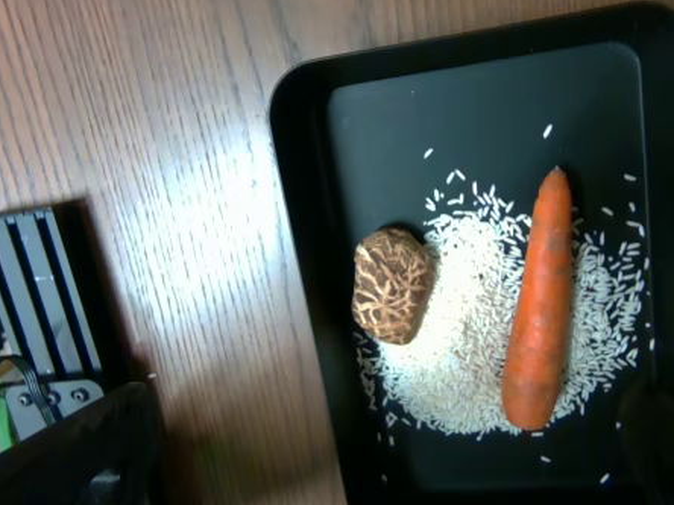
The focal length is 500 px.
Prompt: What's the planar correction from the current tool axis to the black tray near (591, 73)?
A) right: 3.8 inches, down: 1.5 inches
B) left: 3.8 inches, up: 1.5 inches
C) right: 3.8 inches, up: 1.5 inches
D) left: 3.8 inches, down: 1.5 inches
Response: C

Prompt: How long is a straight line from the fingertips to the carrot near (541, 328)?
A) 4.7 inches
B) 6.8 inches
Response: B

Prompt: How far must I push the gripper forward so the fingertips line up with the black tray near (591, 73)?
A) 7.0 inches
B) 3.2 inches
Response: A

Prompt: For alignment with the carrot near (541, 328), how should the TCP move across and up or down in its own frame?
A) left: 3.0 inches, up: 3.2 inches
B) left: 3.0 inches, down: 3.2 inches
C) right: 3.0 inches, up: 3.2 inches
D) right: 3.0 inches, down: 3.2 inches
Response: D

